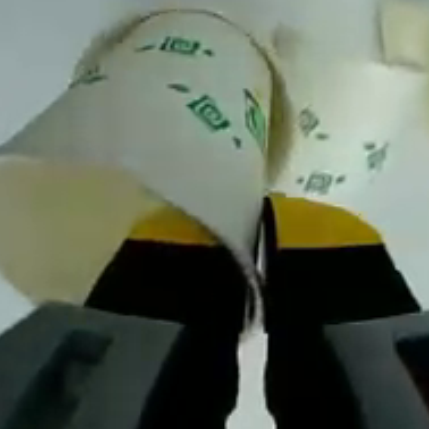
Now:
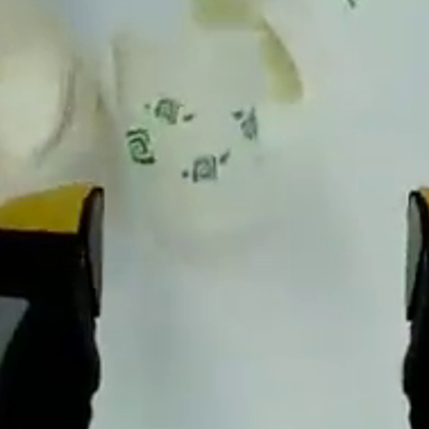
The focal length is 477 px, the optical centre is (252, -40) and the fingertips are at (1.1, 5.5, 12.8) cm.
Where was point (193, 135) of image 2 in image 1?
[320, 152]
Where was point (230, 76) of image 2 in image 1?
[378, 108]
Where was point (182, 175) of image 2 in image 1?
[297, 182]
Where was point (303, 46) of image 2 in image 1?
out of view
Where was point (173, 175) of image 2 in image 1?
[289, 179]
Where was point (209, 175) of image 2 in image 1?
[321, 189]
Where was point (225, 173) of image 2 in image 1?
[336, 191]
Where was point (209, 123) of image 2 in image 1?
[339, 146]
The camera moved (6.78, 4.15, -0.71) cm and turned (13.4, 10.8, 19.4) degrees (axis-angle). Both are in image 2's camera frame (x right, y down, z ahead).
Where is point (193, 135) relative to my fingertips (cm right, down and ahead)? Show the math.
Same point in image 1: (320, 152)
Lens distortion: too large to triangulate
Estimated depth ≈ 17.4 cm
Right of the camera ≈ -2.3 cm
Down from the camera ≈ 6.8 cm
From the fingertips = (right, down, depth) − fingertips = (-2.3, 6.8, 17.4) − (1.1, 5.5, 12.8) = (-3.4, 1.3, 4.6) cm
Between the fingers? no
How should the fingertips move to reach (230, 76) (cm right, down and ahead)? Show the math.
Same point in image 1: (378, 108)
Lens distortion: too large to triangulate
Estimated depth ≈ 18.6 cm
Right of the camera = (x − centre x) × depth / focal length = (230 − 252) × 18.6 / 477 = -0.9 cm
Down from the camera = (y − centre y) × depth / focal length = (76 − (-40)) × 18.6 / 477 = 4.5 cm
From the fingertips = (right, down, depth) − fingertips = (-0.9, 4.5, 18.6) − (1.1, 5.5, 12.8) = (-2.0, -1.0, 5.8) cm
Between the fingers? no
